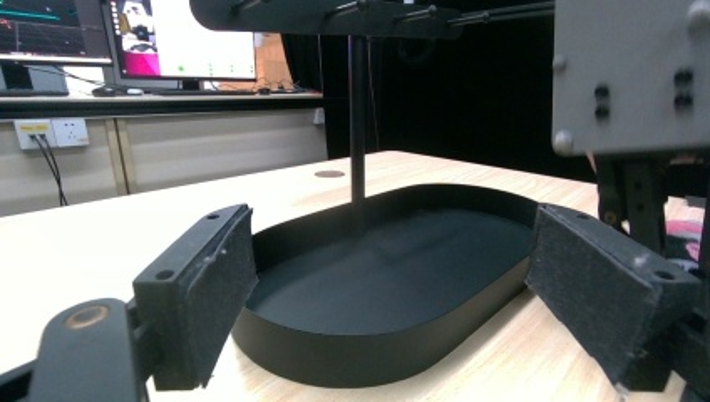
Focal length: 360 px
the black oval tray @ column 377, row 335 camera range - 0.160 meters.
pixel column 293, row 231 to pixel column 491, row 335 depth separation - 0.081 meters.
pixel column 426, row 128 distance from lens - 1.149 meters.
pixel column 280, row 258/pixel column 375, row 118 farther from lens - Pixel column 375, row 118.
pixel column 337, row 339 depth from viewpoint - 0.160 meters.
